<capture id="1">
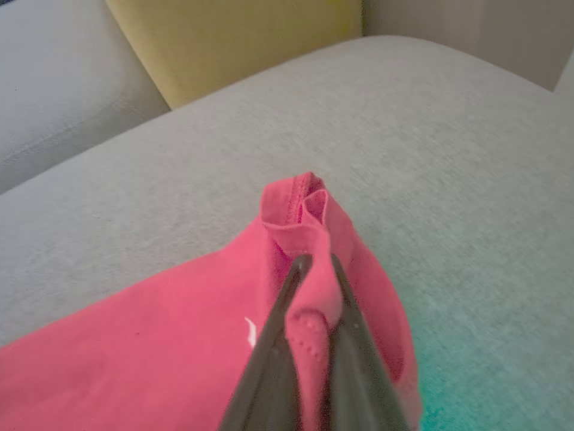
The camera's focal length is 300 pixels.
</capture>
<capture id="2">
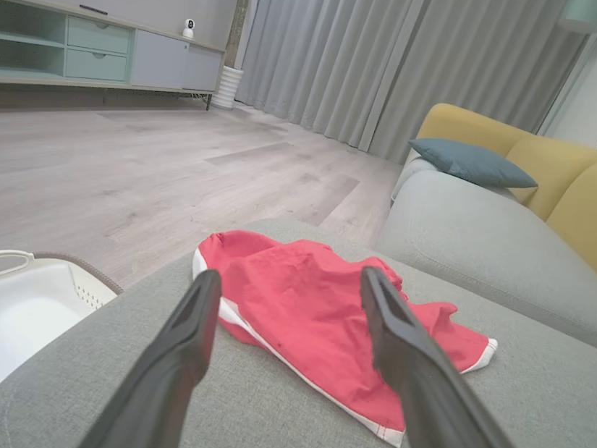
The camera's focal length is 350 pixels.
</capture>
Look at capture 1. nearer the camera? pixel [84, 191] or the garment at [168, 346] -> The garment at [168, 346].
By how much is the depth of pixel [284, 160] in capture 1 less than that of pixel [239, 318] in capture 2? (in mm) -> 86 millimetres.
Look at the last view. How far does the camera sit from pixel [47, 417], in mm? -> Approx. 203 millimetres.
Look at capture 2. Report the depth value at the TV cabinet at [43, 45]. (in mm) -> Approx. 1643 millimetres.
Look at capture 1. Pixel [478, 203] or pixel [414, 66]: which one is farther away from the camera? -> Pixel [414, 66].
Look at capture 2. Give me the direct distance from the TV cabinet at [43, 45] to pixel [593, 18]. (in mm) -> Approx. 3579 millimetres.
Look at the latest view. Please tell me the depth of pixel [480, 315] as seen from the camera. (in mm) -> Approx. 444 millimetres.
